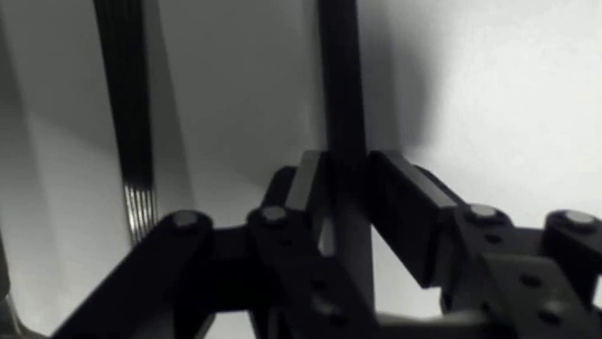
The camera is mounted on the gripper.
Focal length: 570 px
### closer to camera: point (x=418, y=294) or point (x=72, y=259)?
point (x=72, y=259)

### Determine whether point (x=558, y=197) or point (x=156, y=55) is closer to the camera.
point (x=156, y=55)

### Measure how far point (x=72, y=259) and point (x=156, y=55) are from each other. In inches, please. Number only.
2.8

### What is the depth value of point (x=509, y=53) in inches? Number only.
6.3

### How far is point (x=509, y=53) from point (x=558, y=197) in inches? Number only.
2.0

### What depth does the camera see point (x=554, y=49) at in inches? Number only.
6.3

